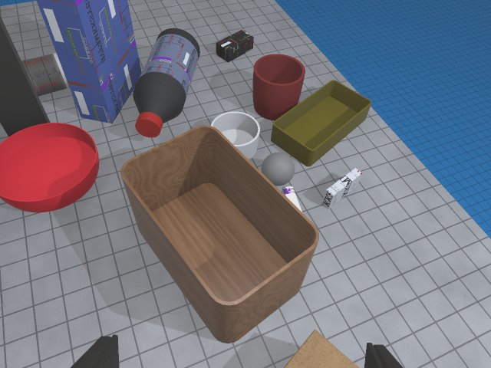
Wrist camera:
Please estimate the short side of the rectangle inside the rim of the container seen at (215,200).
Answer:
Around 0.098 m
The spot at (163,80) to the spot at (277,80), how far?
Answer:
Around 0.162 m
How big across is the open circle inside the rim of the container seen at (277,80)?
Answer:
Around 0.058 m
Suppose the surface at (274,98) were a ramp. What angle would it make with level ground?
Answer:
Around 88 deg
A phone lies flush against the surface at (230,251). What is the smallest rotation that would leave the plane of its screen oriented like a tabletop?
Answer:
Around 0 deg
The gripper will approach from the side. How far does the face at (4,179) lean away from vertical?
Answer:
Around 90 deg
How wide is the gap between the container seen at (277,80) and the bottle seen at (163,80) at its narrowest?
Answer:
Around 0.083 m
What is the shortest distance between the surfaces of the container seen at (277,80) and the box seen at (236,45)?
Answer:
Around 0.085 m
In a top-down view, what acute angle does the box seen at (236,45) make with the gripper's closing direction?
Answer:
Around 47 deg
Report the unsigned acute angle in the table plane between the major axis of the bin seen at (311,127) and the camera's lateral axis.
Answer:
Around 46 deg
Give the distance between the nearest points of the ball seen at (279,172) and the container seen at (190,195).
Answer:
Around 0.042 m
